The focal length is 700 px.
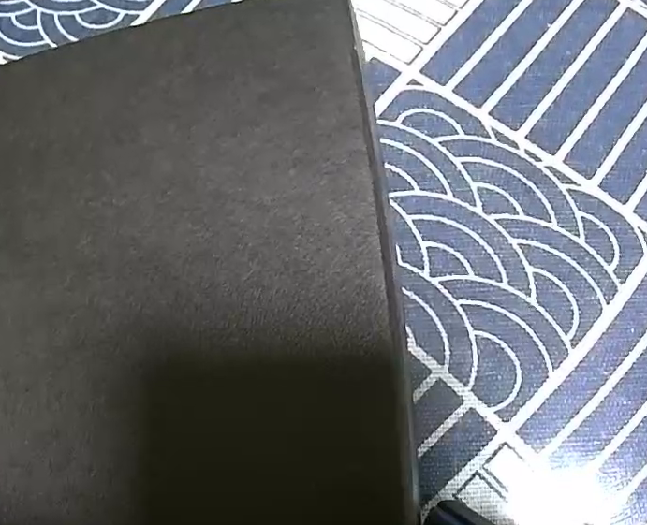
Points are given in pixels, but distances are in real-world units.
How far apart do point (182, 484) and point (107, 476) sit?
15 millimetres

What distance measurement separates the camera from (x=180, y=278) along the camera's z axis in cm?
13.6

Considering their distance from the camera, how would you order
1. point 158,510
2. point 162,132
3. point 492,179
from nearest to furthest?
1. point 158,510
2. point 162,132
3. point 492,179

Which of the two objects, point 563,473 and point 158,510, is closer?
point 158,510

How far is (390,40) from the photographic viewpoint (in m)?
0.20

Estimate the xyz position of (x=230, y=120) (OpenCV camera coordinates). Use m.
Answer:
(-0.019, -0.030, 0.144)

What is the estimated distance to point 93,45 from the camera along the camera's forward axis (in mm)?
155

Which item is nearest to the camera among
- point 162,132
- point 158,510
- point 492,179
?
point 158,510

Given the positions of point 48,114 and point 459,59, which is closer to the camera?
point 48,114

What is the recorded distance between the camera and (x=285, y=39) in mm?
147

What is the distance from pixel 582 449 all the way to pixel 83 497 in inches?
4.58

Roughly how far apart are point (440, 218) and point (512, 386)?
1.84 inches

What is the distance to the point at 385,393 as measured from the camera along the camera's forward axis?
0.12 metres

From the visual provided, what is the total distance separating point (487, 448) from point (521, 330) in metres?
0.03

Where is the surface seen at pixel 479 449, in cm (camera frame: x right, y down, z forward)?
(3.9, 4.4, 16.3)

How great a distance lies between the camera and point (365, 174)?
13.7 centimetres

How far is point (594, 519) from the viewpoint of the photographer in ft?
0.51

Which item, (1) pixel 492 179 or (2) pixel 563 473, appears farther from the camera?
(1) pixel 492 179

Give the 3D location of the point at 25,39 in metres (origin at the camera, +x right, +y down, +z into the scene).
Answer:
(-0.101, -0.081, 0.222)

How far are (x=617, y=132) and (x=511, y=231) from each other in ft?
0.15

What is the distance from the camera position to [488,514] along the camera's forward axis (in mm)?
158

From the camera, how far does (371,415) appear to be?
0.12 m
